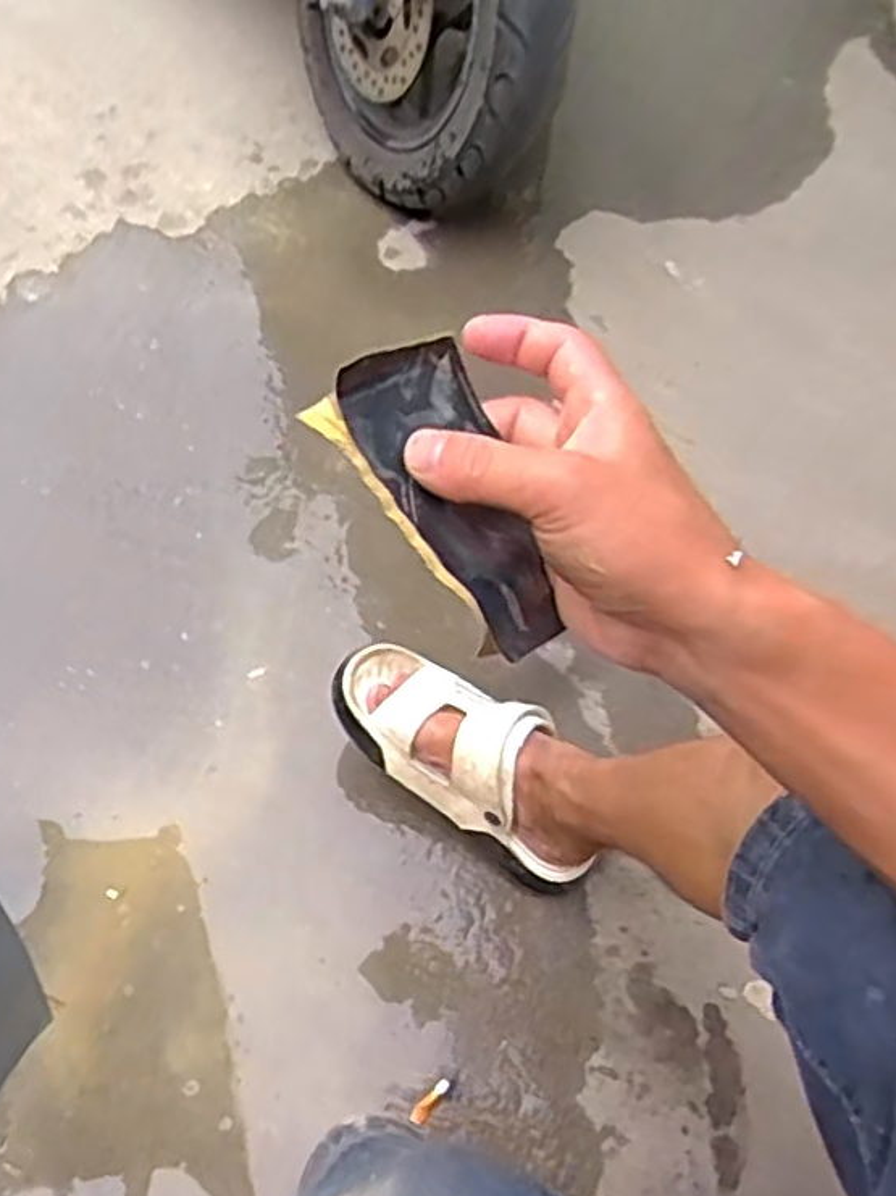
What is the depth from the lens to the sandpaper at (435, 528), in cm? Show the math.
Edges: (351, 361), (562, 633)
True span across the view ≈ 12.1 cm
Apparent span = sqrt((562 - 351)^2 + (633 - 361)^2) = 344 px
Focal length ≈ 980 px
Depth = focal length * true span / apparent span = 980 * 12.1 / 344 = 34.5 cm
